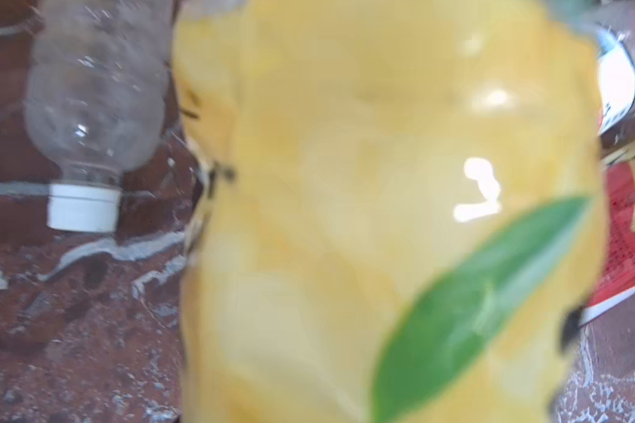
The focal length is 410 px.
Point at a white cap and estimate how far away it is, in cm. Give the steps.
Pixel: (84, 206)
Endpoints: (81, 231), (85, 186)
Size in pixels = sqrt((85 - 81)^2 + (231 - 186)^2) = 45 px
True size ≈ 2.2 cm
Depth = focal length * true size / size in pixels = 410 * 2.2 / 45 = 20.0 cm
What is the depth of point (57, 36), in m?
0.198
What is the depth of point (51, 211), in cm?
20.4
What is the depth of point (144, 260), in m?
0.243
